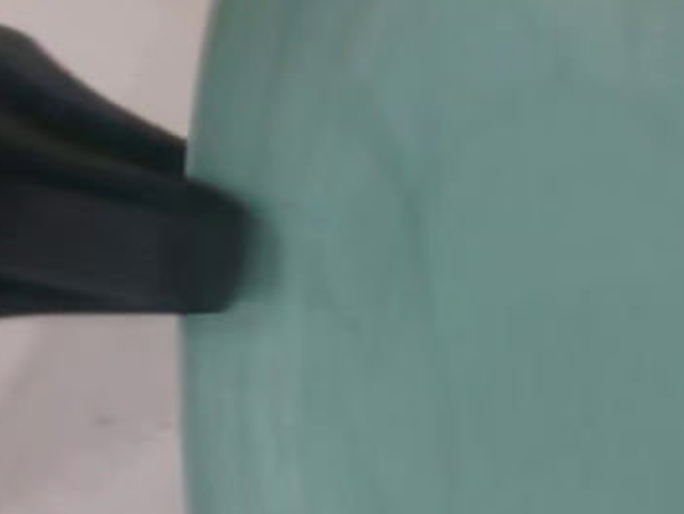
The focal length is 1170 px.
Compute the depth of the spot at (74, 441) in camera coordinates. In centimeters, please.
Approximately 46.7 centimeters
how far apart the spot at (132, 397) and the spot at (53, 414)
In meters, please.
Approximately 0.045 meters
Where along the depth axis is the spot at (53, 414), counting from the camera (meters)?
Approximately 0.482 meters
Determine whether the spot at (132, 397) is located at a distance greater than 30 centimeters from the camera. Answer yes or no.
Yes
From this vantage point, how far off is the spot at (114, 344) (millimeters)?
Approximately 474 millimeters
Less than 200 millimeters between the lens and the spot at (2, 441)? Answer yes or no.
No
